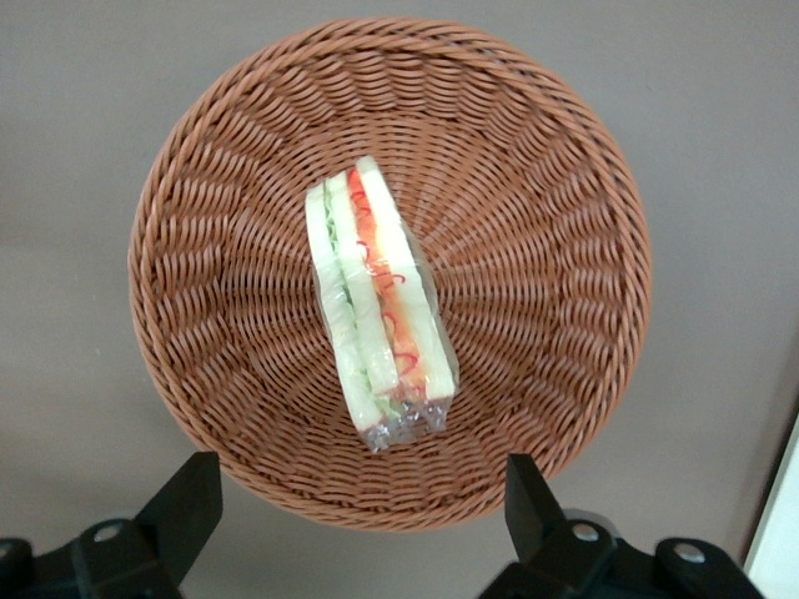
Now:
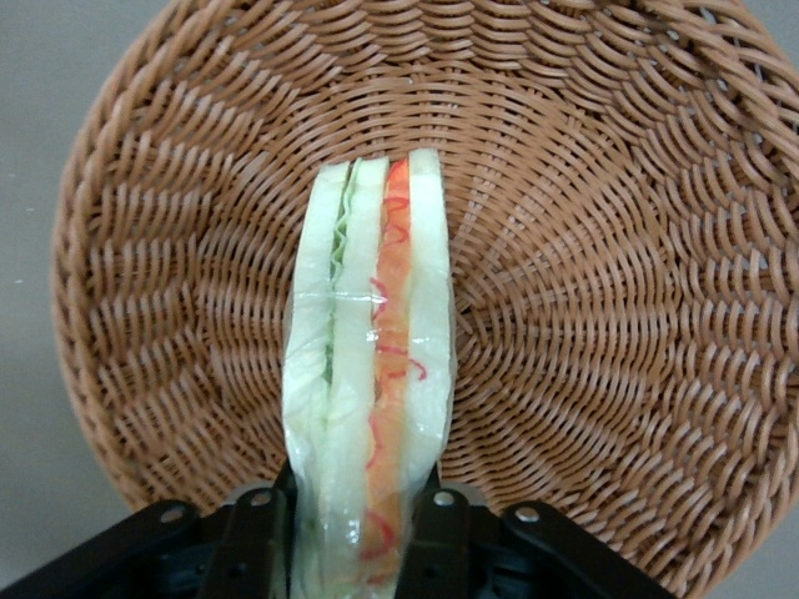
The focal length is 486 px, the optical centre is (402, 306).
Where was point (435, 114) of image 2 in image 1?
[351, 150]
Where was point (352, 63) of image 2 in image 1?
[288, 133]
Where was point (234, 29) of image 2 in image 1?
[211, 137]
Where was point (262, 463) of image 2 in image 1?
[308, 426]
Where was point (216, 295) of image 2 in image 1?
[242, 314]
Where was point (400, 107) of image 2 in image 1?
[327, 152]
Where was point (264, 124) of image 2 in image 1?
[242, 189]
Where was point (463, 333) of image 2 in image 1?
hidden
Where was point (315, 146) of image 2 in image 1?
[279, 194]
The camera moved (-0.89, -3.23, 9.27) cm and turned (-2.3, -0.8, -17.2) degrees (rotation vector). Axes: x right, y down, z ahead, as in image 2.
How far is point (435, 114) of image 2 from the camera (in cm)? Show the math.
Same point in image 1: (351, 150)
Lens distortion: small
With the camera's turn undone = (351, 150) rotated by (2.3, 0.8, 17.2) degrees = (409, 121)
Shift in x = 409 - 435 = -26 px
Pixels from centre = 409 - 402 = 7 px
Depth = (focal length · move right - pixels from centre · move ahead) / shift = (486 · (-0.89) - 7 · 9.27) / (-26) = (-432.54 - 64.89) / (-26) = -497.43 / (-26) = 19.1 cm
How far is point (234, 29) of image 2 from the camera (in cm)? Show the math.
Same point in image 1: (211, 137)
Lens distortion: small
With the camera's turn undone = (211, 137) rotated by (2.3, 0.8, 17.2) degrees = (278, 67)
Shift in x = 278 - 234 = 44 px
Pixels from centre = 278 - 402 = -124 px
Depth = (focal length · move right - pixels from centre · move ahead) / shift = (486 · (-0.89) - (-124) · 9.27) / 44 = (-432.54 - (-1149.48)) / 44 = 716.94 / 44 = 16.3 cm
